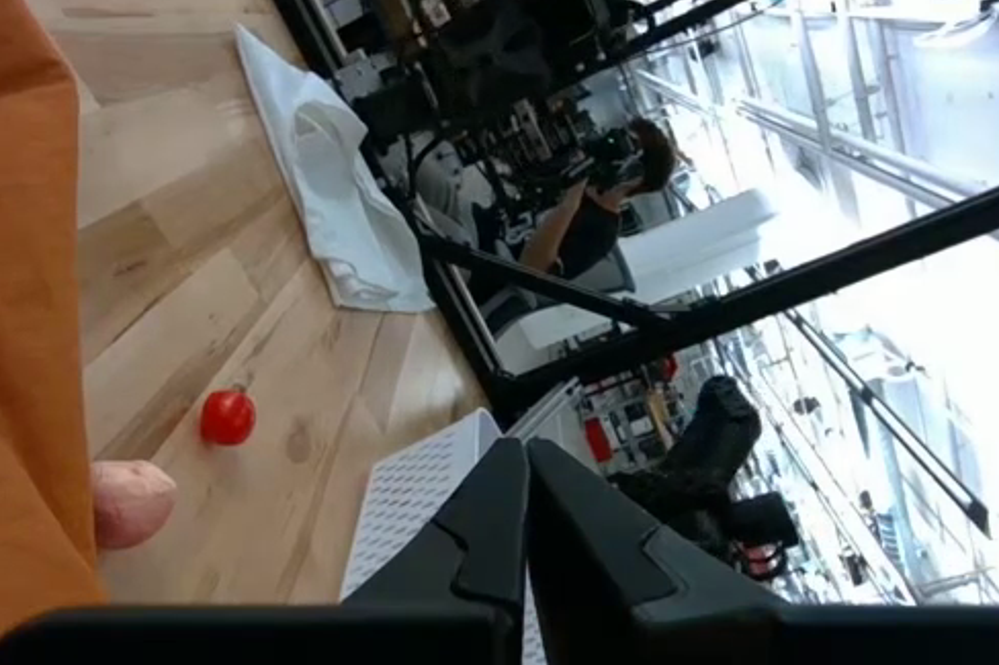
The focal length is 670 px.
**Please report the left/right offset of the red tomato at column 228, row 406 from the gripper.
Options: 12.4 cm to the left | 12.4 cm to the right**
12.4 cm to the left

**What is the remaining forward travel for the fingers to reach the red tomato at column 228, row 406?
Options: 18.0 cm | 31.5 cm**
18.0 cm

